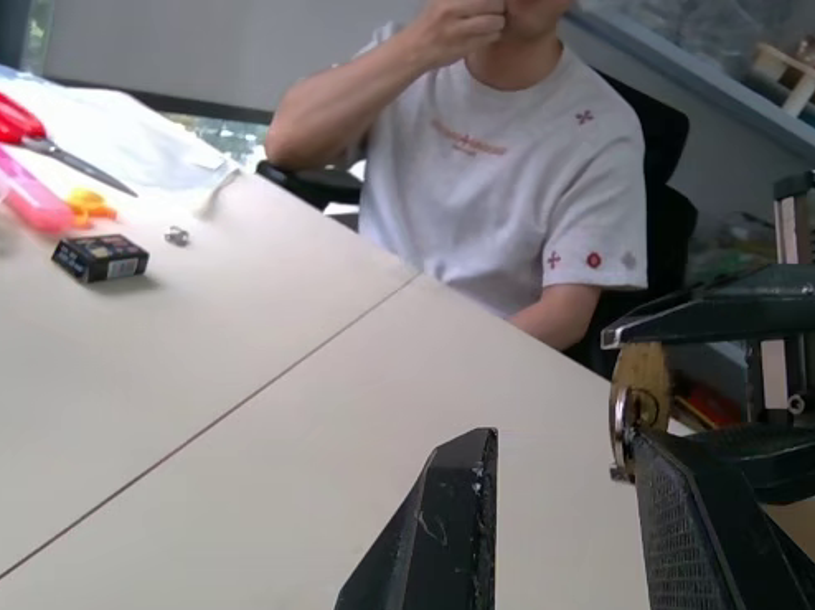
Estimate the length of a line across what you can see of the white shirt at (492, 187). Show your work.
Physical size ~ 38.7 cm
Opposite edges: (362, 202), (642, 171)
Apparent size = sqrt((642 - 362)**2 + (202 - 171)**2) = 282 px
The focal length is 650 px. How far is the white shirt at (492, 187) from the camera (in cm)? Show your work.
Distance = focal length * physical size / apparent size = 650 * 38.7 / 282 = 89.2 cm
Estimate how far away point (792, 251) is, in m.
0.161
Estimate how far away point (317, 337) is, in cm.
48.8
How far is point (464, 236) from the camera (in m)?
0.878
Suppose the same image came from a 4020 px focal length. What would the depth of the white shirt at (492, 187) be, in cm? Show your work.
Distance = focal length * physical size / apparent size = 4020 * 38.7 / 282 = 551.7 cm
